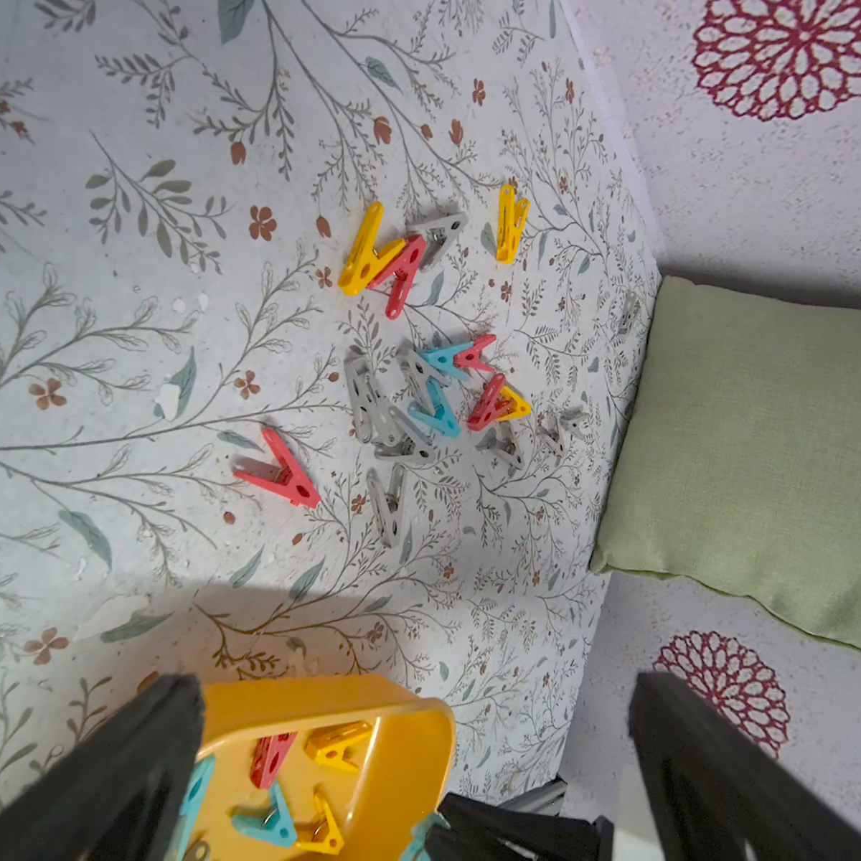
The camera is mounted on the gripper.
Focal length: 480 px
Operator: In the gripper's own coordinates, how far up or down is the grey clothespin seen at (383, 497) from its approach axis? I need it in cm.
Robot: Down by 10.6 centimeters.
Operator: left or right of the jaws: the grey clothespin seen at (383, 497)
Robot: Left.
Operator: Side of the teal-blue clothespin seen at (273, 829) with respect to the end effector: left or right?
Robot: Left.
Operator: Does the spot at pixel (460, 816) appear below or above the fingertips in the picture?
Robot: Below.
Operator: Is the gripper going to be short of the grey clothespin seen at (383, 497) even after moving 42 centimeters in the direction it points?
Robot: Nope.
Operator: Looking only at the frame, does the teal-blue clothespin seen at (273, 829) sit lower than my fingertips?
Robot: Yep.
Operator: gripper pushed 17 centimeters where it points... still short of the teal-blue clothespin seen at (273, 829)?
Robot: Nope.
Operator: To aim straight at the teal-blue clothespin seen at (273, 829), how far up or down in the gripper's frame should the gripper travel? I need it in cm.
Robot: Down by 25.3 centimeters.
